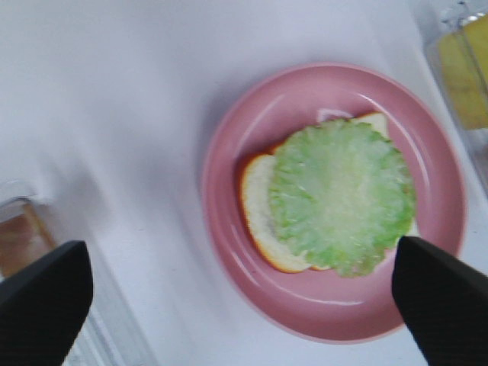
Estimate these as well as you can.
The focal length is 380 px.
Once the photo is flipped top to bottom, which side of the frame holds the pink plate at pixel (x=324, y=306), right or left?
right
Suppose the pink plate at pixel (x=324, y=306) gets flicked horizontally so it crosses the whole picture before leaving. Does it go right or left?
left
